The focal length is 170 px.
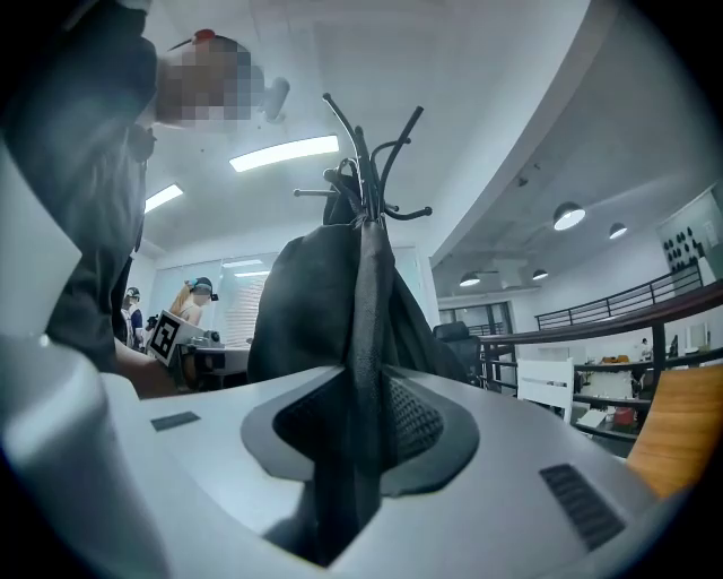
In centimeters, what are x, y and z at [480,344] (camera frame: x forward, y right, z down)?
(133.0, 107.6, 53.6)

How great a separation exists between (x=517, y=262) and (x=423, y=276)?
4095mm

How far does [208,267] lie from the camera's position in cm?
246.0

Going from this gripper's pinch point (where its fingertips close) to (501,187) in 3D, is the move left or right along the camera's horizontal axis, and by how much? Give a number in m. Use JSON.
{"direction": "right", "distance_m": 1.158}

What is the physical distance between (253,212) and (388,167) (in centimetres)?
309.9

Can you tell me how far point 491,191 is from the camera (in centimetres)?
114.3

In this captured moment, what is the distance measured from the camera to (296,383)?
74mm

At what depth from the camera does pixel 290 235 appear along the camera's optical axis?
255.4 centimetres

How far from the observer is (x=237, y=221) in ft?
8.515

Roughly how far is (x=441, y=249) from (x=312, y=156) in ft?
7.008

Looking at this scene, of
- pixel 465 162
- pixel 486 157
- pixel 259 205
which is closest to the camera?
pixel 486 157

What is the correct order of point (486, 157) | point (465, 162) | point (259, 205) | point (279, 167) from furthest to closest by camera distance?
point (259, 205), point (279, 167), point (465, 162), point (486, 157)

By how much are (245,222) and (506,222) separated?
533.0 cm

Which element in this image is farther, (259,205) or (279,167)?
(259,205)

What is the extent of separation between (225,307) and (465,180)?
11.869 feet

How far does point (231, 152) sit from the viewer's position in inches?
69.22

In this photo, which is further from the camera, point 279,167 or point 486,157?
point 279,167

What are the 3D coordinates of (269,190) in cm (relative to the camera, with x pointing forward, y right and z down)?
(225.8, -143.9, -147.1)

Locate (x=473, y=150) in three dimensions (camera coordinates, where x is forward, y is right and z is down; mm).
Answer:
(1144, 1010, -1220)

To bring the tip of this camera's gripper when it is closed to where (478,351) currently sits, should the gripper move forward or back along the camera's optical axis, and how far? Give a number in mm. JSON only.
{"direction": "forward", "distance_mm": 1199}

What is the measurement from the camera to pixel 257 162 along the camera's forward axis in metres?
1.452

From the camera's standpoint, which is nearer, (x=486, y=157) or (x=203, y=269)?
(x=486, y=157)

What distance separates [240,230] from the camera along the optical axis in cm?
267.5

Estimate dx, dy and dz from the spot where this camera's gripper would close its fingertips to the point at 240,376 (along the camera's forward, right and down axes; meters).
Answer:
(0.071, -0.151, 0.064)

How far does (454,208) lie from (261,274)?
9.101 feet

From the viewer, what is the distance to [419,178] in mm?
2261

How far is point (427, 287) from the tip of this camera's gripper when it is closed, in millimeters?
2317
